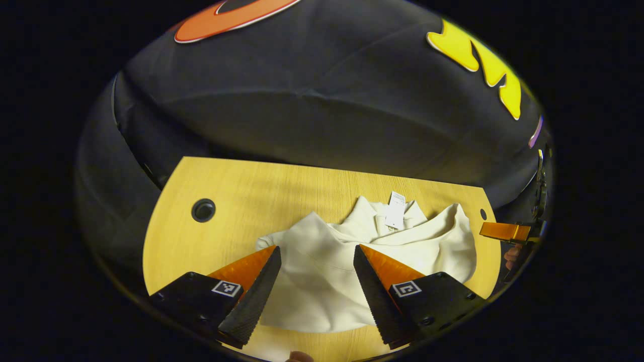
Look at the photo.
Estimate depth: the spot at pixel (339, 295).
~0.184 metres
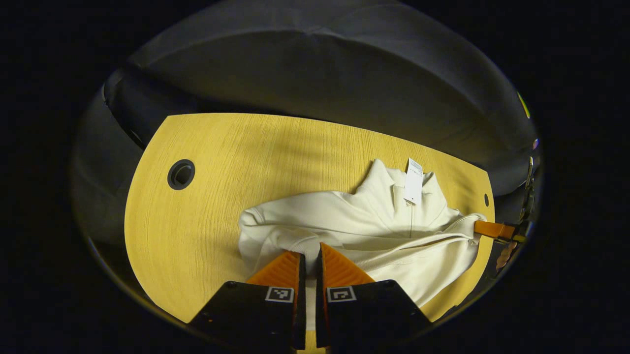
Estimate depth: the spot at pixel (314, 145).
~0.257 metres
